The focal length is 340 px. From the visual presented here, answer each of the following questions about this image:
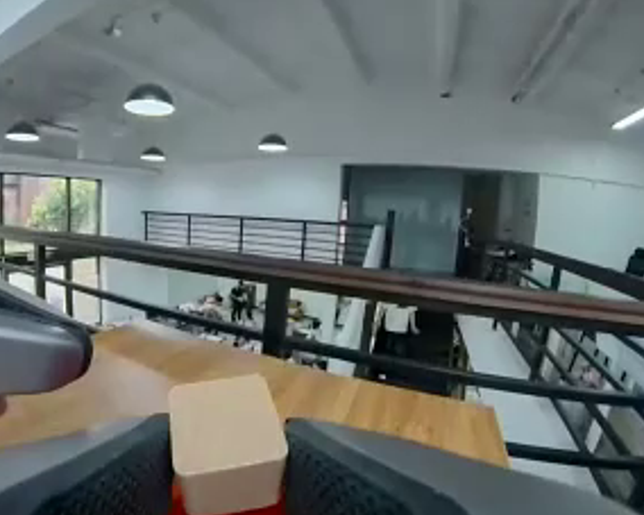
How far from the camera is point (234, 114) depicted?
6.813m

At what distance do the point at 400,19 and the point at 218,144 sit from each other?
4.517 metres

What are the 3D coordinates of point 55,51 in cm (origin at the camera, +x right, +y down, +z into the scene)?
(-368.9, -310.1, 352.8)

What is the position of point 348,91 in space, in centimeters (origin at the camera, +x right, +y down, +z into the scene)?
(59.4, -315.1, 632.2)

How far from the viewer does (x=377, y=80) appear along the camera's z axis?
5.984 metres

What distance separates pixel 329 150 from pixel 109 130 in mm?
4293

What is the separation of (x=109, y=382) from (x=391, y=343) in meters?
5.242

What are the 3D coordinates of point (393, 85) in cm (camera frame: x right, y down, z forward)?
(142.8, -316.8, 613.5)

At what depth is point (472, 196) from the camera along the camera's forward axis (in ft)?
22.700

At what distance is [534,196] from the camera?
19.996 feet

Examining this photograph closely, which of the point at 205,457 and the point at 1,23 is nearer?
the point at 205,457

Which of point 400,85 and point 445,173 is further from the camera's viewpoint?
point 445,173

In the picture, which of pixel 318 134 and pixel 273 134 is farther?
pixel 318 134

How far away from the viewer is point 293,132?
670.0 centimetres

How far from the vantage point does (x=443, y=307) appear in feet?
2.802

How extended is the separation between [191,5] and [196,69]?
1.742 m

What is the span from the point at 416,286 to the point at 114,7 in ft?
14.702

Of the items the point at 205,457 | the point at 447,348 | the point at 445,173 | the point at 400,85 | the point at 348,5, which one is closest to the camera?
the point at 205,457

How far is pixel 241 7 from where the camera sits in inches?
139.51

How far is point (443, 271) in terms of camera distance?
23.807ft

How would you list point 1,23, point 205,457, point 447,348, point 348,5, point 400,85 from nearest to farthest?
point 205,457 < point 1,23 < point 348,5 < point 447,348 < point 400,85

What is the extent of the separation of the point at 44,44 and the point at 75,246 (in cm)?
450.1

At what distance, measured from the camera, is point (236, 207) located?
24.075 feet
